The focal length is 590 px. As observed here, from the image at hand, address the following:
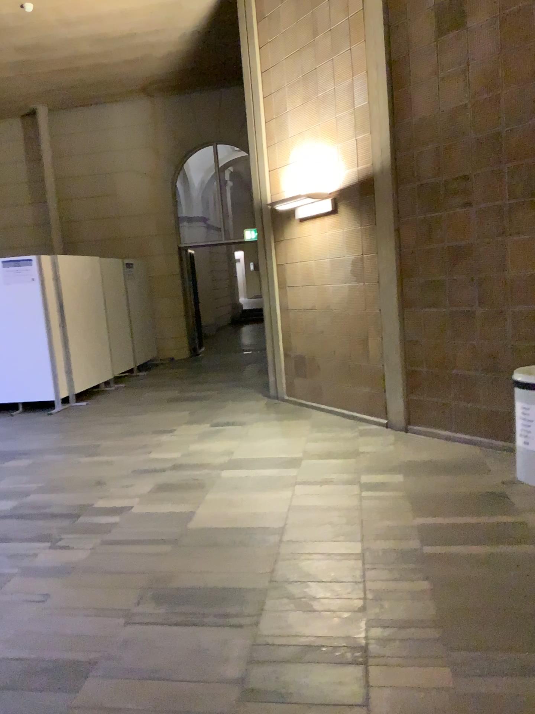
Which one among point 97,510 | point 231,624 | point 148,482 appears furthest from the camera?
point 148,482

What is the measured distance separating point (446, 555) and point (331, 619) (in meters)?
0.78

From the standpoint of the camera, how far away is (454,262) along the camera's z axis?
4609 mm

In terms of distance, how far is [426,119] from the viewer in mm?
4629

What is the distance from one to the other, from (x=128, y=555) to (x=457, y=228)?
330 cm

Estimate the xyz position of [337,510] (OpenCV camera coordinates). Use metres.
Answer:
(0.44, 0.99, 3.63)

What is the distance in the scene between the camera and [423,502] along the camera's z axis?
11.9 feet

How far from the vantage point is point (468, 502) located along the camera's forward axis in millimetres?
3578

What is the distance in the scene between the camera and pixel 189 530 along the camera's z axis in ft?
11.4

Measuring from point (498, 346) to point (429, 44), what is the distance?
2361 mm

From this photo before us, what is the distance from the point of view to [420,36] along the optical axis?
4.58 m

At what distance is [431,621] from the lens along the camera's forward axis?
2.42 metres

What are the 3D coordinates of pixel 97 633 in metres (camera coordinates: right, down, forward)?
(-0.72, 1.21, 2.52)

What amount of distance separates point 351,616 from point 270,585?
0.45 metres

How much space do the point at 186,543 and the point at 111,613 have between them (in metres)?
0.70

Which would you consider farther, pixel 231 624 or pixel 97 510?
pixel 97 510

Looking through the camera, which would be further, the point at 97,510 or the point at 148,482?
the point at 148,482

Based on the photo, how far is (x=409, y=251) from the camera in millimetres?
4910

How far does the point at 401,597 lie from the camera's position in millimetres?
2627

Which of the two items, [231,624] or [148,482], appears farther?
[148,482]

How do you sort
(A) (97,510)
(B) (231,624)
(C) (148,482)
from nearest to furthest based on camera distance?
(B) (231,624) → (A) (97,510) → (C) (148,482)

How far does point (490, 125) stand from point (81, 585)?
3.95 m

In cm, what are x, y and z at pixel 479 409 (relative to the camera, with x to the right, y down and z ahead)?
(166, 47, 461)
